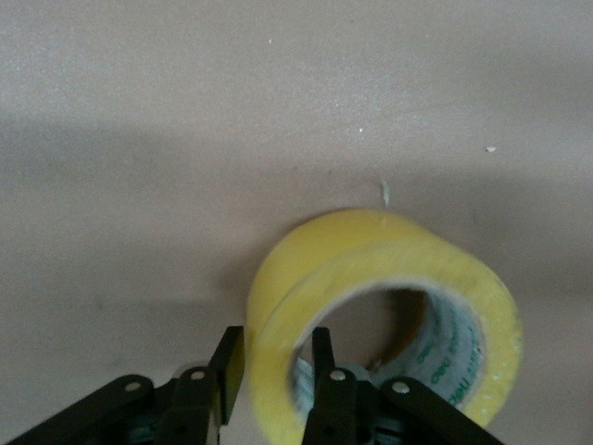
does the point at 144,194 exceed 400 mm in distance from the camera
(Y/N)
N
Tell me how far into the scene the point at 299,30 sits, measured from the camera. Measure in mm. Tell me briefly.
The depth is 147 mm.
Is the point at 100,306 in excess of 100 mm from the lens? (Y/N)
Y
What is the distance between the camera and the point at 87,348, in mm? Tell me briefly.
Roughly 159 mm.
